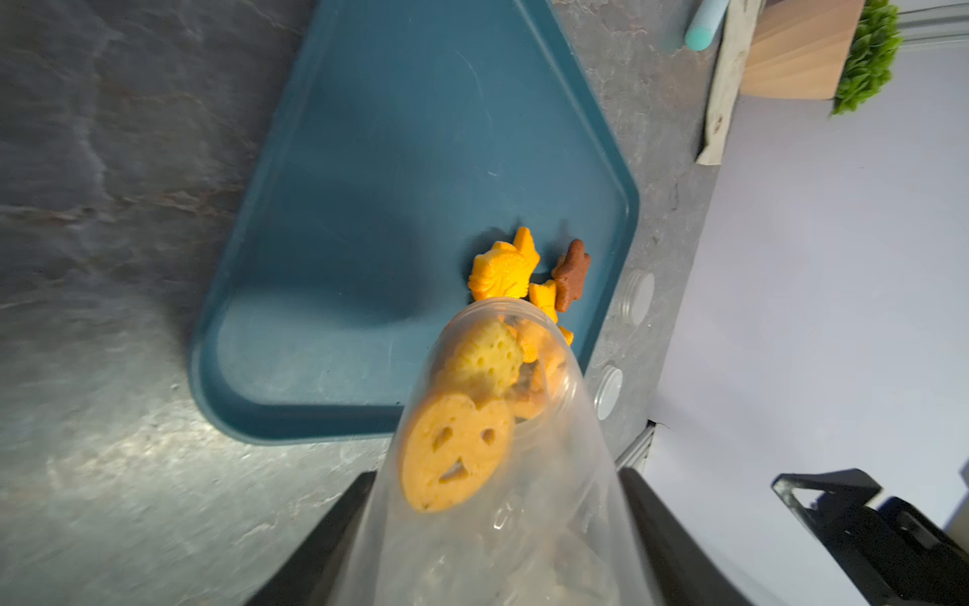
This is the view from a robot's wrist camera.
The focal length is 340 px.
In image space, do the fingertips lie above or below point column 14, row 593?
above
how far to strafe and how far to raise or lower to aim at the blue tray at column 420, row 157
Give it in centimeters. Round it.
left: 3cm, up: 7cm
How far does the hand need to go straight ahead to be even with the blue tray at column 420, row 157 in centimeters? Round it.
10cm
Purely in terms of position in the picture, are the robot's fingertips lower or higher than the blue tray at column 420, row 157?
lower
